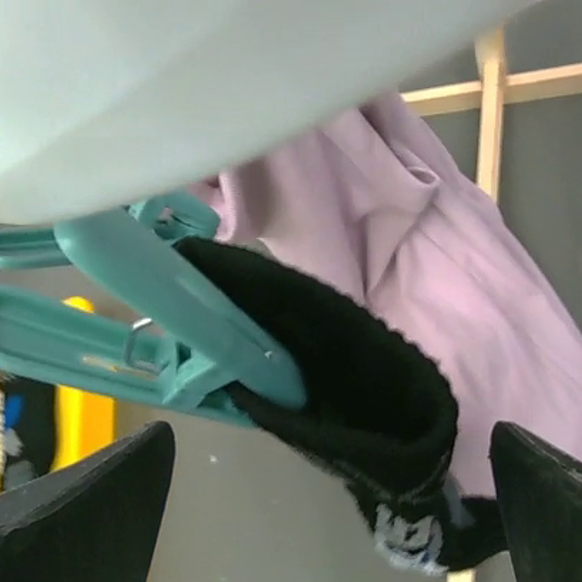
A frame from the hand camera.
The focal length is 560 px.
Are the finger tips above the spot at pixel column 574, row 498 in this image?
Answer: yes
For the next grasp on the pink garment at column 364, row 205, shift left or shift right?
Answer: right
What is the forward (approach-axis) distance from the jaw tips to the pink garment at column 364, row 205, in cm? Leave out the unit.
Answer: 27.7
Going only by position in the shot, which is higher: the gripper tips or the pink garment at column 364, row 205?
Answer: the pink garment at column 364, row 205
